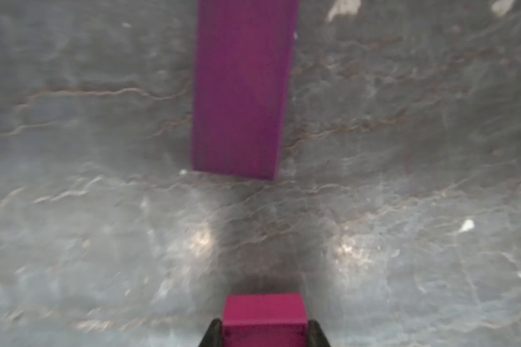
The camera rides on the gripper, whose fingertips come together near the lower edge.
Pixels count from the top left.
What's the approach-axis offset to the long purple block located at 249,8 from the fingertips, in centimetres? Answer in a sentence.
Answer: Only counting the approach direction, the long purple block located at 249,8 is forward of the fingertip plane by 2 cm.
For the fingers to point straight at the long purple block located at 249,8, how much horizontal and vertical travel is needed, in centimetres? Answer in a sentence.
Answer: Lining up the fingers on the long purple block located at 249,8 means moving them 1 cm left and 10 cm up.
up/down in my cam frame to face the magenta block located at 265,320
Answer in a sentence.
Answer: As shown by the wrist cam, the gripper reaches the magenta block located at 265,320 in aim by moving up.
